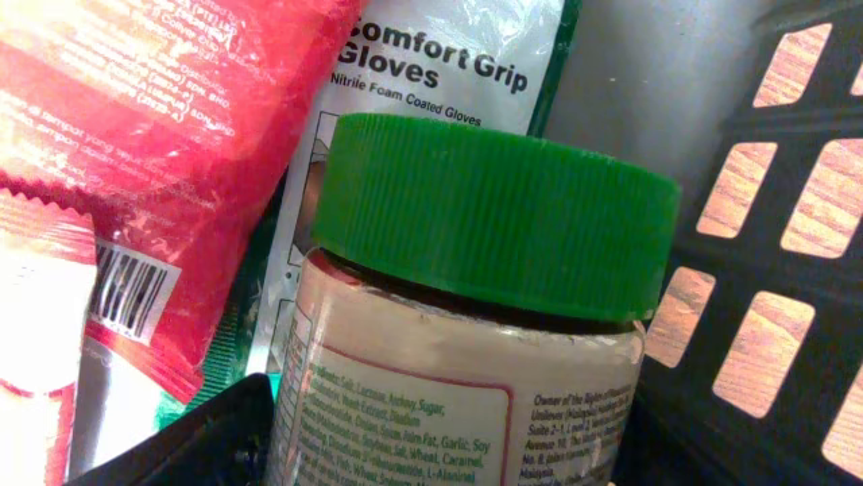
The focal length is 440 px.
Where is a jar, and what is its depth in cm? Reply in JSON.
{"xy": [483, 270], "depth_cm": 5.8}
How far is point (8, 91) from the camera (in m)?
0.074
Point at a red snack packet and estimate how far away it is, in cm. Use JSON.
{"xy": [157, 88], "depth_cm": 8.0}
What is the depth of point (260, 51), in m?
0.084
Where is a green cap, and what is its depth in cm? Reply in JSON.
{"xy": [510, 220], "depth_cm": 5.7}
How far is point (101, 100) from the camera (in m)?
0.077
